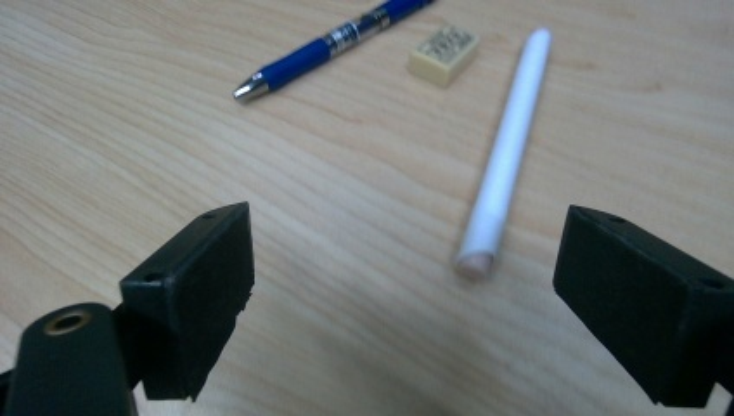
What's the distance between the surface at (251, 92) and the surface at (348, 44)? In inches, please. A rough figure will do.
2 in.
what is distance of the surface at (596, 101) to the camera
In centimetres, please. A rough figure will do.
18 cm.
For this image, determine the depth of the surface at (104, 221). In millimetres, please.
149 mm.
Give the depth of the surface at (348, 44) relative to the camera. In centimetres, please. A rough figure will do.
20 cm.
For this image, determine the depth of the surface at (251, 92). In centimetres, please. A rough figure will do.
18 cm.
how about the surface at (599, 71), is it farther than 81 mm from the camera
Yes.
